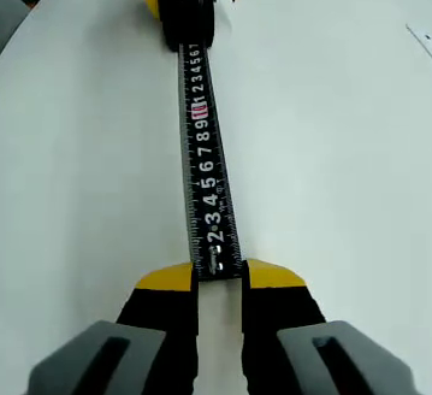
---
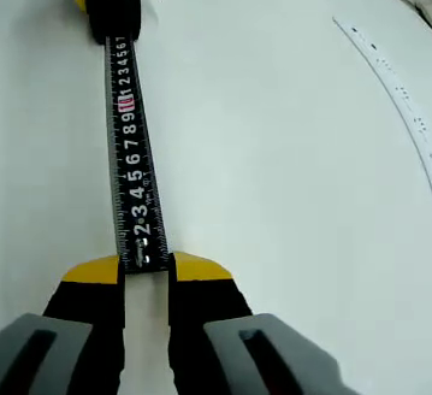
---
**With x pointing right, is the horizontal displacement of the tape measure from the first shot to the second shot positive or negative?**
negative

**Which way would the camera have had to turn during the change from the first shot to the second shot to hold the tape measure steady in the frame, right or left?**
left

